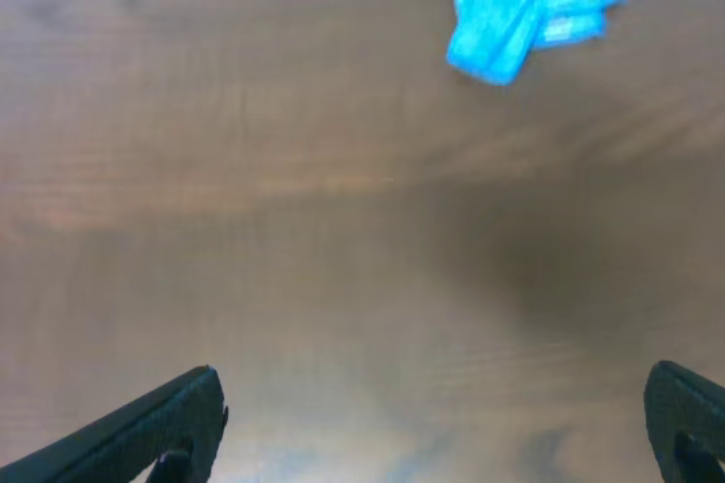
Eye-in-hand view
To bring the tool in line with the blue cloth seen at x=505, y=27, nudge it right.
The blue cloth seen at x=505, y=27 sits fourteen inches from the camera.
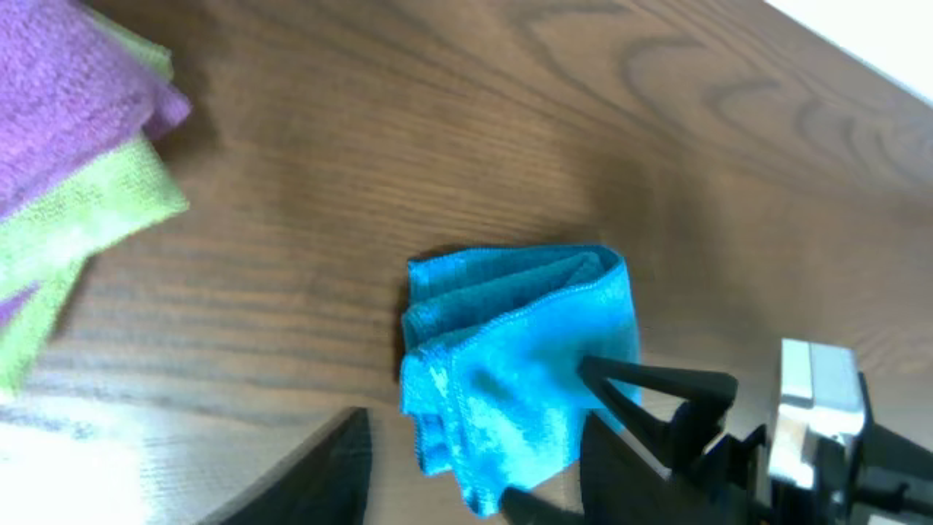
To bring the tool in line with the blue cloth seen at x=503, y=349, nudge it right.
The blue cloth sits ten inches from the camera.
